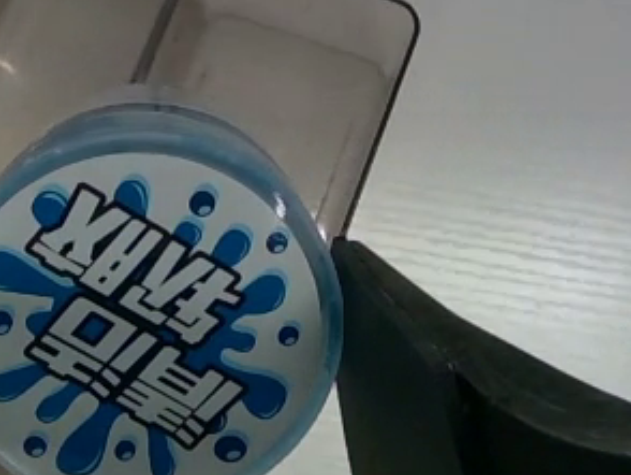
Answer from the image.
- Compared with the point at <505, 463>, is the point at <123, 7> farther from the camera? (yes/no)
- Yes.
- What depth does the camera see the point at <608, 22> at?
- Looks like 33.6 cm.
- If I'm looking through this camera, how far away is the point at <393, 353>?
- About 10.8 cm from the camera.
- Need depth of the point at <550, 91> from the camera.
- Roughly 33.1 cm from the viewpoint.
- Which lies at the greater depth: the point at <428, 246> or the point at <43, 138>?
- The farther one is the point at <428, 246>.
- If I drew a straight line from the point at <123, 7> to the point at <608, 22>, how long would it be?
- About 18.6 cm, straight-line.
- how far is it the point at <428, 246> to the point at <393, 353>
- ~21.6 cm
